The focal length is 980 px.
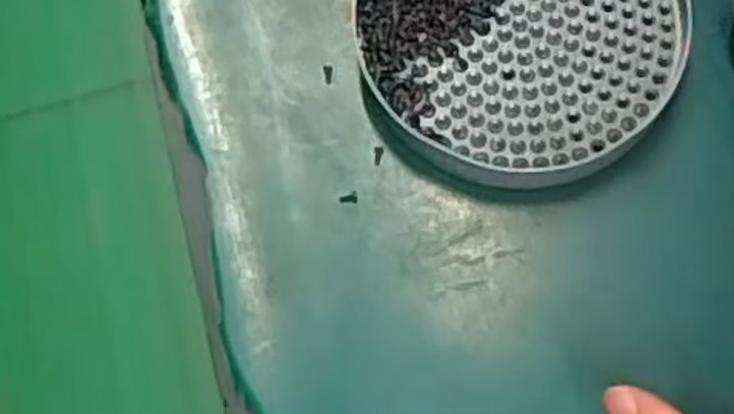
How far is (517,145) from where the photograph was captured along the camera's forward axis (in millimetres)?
326

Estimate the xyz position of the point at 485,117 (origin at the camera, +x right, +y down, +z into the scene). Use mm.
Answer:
(40, -30, 330)

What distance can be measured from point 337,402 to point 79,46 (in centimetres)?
16.3

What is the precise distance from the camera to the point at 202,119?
34.4 cm

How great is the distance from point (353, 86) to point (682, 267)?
0.425 ft

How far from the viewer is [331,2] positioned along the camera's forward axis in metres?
0.357

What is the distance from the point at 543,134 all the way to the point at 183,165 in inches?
4.82

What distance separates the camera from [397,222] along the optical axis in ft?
1.092

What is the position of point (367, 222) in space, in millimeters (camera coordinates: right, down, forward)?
(0, 5, 333)

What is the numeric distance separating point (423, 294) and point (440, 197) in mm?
34

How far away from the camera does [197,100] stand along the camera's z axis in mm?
346

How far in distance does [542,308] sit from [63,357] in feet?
0.528

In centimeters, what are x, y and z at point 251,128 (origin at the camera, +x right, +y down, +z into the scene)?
(-4.0, -2.7, 34.4)

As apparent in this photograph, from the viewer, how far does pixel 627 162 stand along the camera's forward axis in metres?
0.336

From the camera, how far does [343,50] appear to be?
0.351 m

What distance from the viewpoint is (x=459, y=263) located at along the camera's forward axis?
328 mm

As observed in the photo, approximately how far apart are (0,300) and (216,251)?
0.258 ft

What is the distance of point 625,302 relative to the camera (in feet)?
1.050
